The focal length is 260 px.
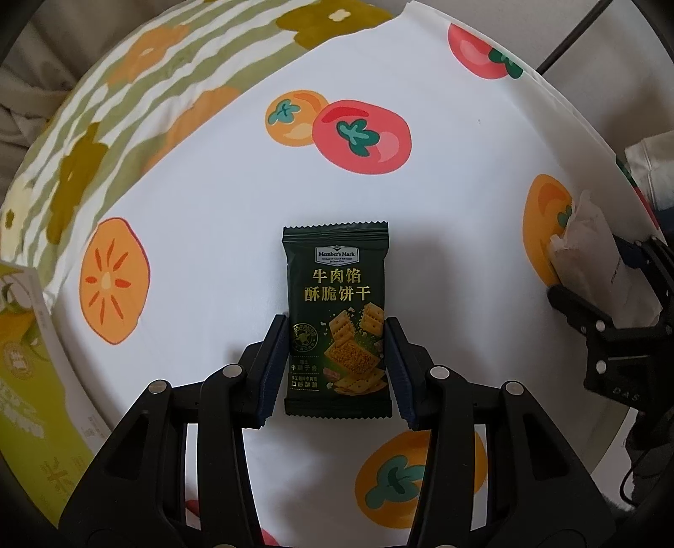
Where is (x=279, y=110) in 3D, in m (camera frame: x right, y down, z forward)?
(-0.037, -0.095, 0.144)

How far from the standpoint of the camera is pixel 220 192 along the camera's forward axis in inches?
5.23

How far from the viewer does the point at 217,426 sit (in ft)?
0.178

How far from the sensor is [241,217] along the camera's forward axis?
0.131 meters

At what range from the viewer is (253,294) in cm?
12.4

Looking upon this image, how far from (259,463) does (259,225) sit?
5.26 inches

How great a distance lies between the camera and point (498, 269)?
0.427 ft

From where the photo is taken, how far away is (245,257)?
0.127 m

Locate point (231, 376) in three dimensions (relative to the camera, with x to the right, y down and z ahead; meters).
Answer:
(-0.035, 0.039, 0.076)

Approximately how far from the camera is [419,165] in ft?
0.458

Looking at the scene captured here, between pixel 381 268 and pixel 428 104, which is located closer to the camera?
pixel 381 268

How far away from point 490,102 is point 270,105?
0.553 ft

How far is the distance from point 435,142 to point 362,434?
0.174 meters

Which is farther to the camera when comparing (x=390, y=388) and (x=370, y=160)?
(x=370, y=160)

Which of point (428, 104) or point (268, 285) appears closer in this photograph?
point (268, 285)

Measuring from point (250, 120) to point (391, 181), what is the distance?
97 mm

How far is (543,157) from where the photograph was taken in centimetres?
14.6

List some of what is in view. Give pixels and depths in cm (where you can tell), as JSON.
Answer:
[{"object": "dark green cracker packet", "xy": [335, 320], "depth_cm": 11.2}, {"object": "persimmon-print cloth", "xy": [442, 168], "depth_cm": 14.0}, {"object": "yellow-green box", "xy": [25, 379]}]
